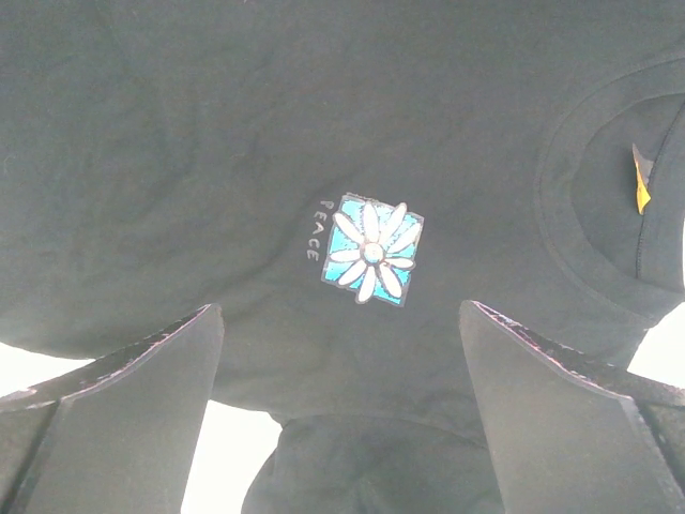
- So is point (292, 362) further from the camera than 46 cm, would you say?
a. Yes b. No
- b
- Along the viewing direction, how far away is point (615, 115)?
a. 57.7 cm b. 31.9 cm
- b
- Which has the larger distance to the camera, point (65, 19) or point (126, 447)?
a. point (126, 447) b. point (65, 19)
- b
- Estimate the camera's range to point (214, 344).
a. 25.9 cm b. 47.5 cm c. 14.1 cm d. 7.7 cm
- c
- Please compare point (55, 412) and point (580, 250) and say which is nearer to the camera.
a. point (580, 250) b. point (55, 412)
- b
